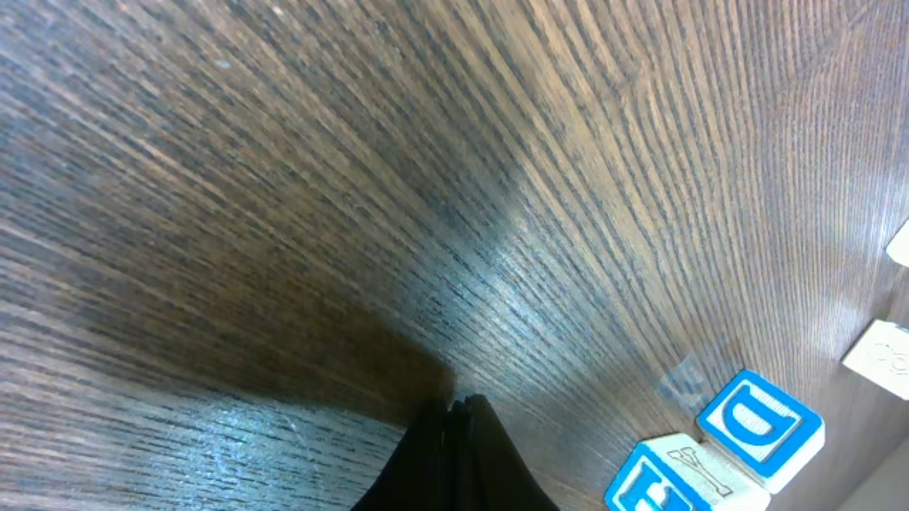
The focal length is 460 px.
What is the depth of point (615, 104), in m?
0.081
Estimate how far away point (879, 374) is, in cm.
24.1
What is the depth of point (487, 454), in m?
0.068
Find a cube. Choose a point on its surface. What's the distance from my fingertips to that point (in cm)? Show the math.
Where the fingertips would meet: pixel (451, 420), depth ≈ 9.5 cm
Cube: pixel (756, 420), depth ≈ 16.8 cm
Ahead = object depth - fingertip depth = 16.8 - 9.5 = 7.3 cm
Right of the fingertips ≈ 11.1 cm
Down from the fingertips ≈ 2.7 cm
Straight-line distance = √(ahead² + right² + down²) = √(7.3² + 11.1² + 2.7²) = 13.6 cm
